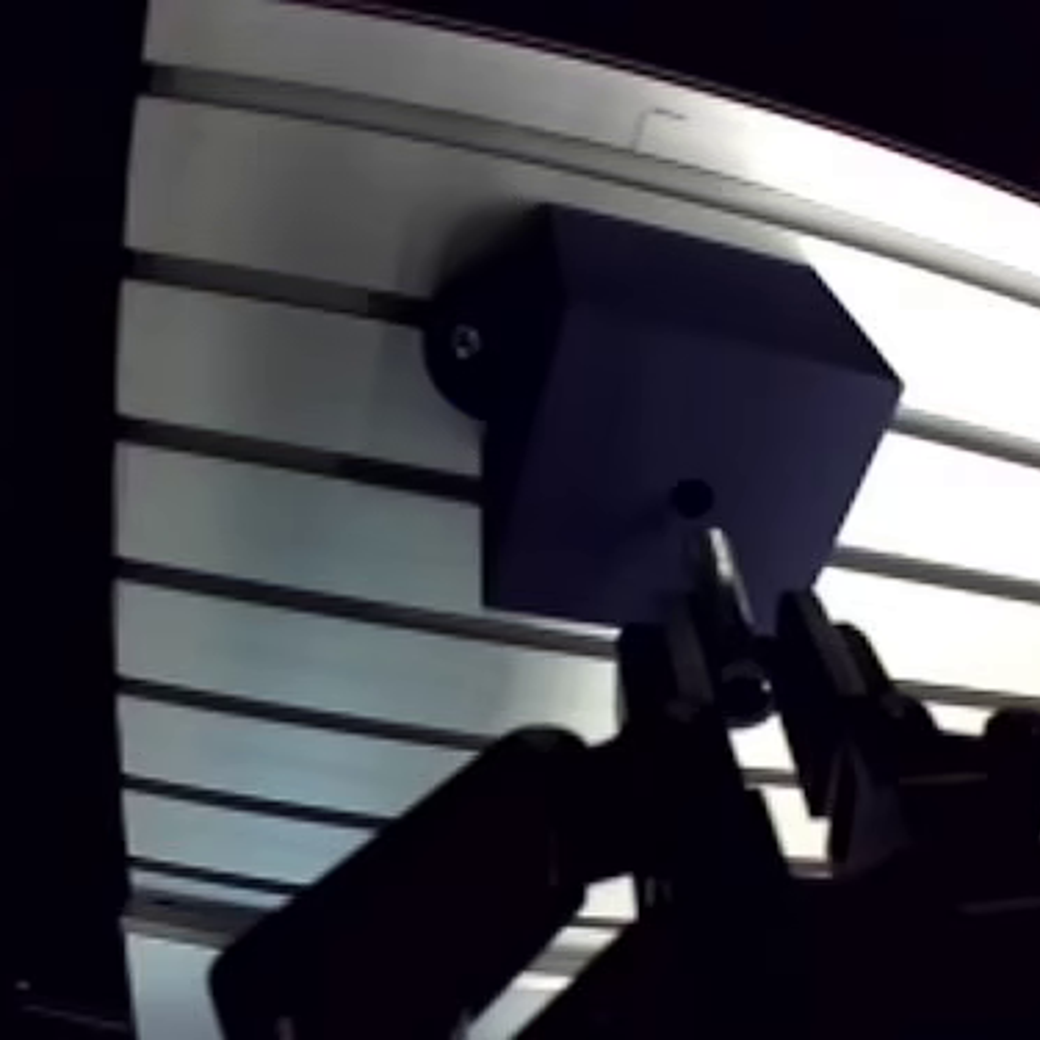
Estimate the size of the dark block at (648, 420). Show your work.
Physical span ≈ 9.7 cm
Endpoints: (603, 623), (690, 235)
Span in the image = √((690 - 603)² + (623 - 235)²) = 398 px
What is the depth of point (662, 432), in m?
0.215
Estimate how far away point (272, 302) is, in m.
0.266
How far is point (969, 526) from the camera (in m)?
0.322
